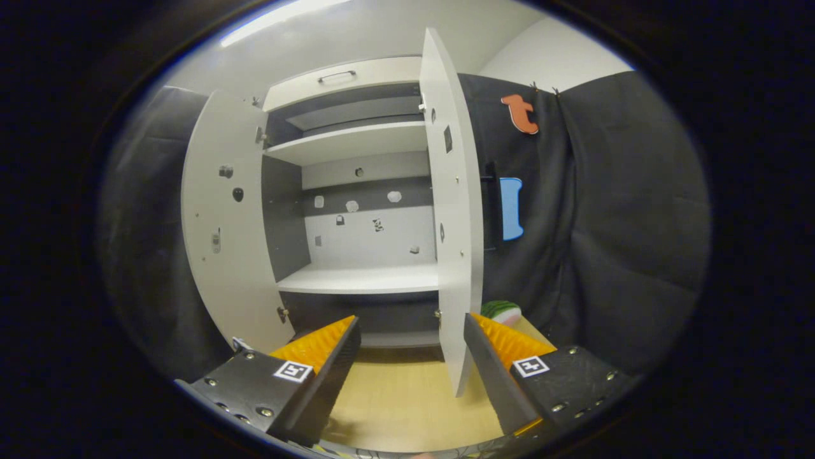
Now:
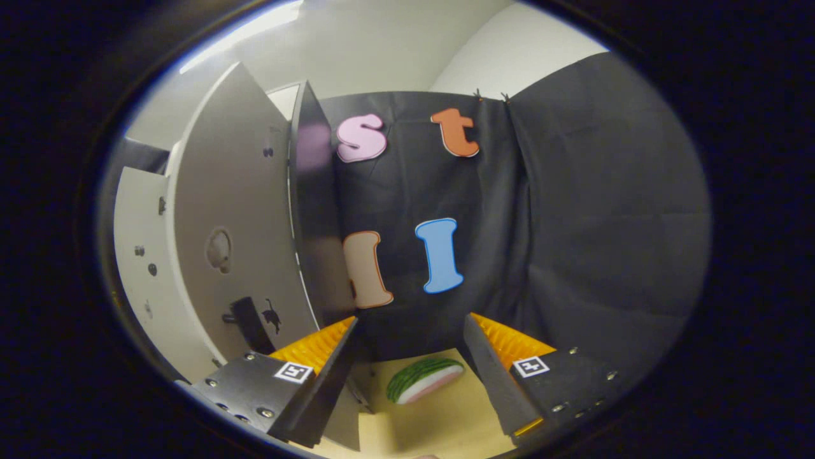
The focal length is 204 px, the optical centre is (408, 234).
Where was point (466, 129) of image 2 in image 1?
[528, 112]
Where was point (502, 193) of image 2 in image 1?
[555, 167]
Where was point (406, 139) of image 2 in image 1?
[483, 113]
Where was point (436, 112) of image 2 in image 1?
[505, 96]
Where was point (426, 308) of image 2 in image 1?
[492, 256]
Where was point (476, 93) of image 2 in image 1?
[533, 85]
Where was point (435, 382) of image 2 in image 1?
[502, 320]
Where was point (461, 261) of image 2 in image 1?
[523, 217]
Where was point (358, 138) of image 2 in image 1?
hidden
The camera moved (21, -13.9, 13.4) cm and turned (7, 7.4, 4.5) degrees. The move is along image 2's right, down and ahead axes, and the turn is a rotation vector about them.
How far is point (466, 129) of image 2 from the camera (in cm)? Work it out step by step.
In image 1: (528, 112)
Lens distortion: too large to triangulate
Depth by eye ≈ 77.1 cm
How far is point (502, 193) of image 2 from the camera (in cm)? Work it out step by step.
In image 1: (555, 167)
Lens distortion: too large to triangulate
Depth by eye ≈ 77.7 cm
